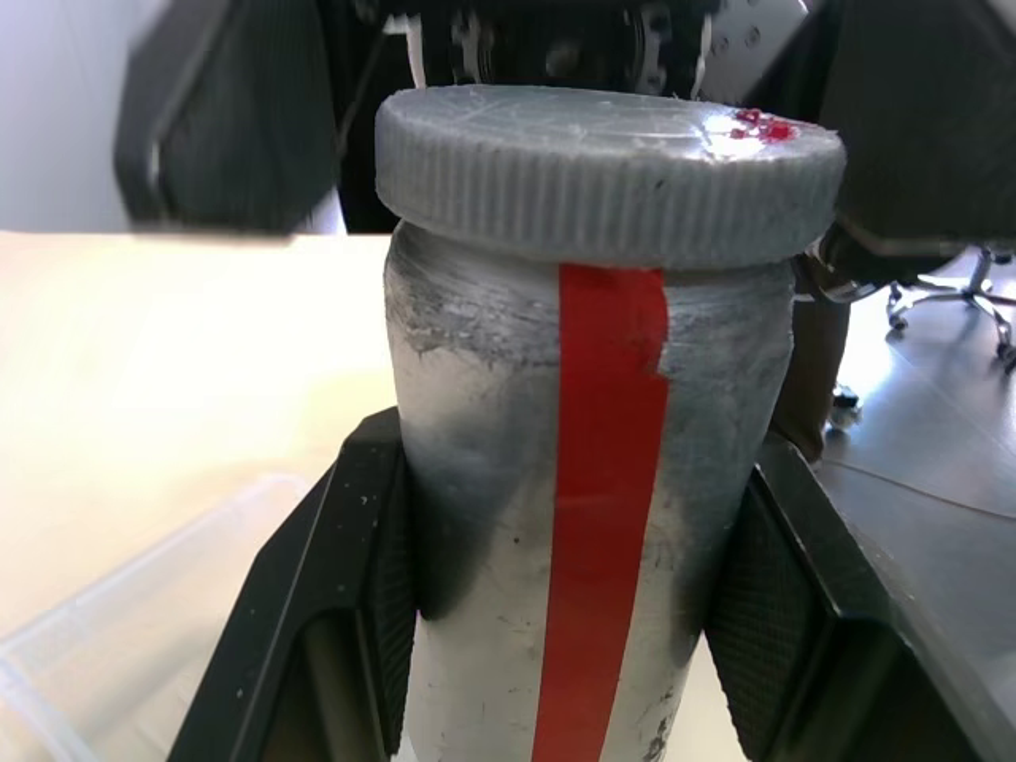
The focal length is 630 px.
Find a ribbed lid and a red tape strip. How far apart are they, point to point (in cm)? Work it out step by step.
Ribbed lid: at (542, 173), depth: about 5.2 cm
Red tape strip: at (611, 308), depth: about 5.6 cm
Gap across the image: about 1.3 cm
Depth gap = 5.6 - 5.2 = 0.4 cm
Distance = sqrt(gap across the image^2 + depth gap^2) = sqrt(1.3^2 + 0.4^2) = 1.4 cm
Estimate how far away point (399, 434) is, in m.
0.078
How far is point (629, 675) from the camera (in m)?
0.076
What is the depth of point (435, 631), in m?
0.080
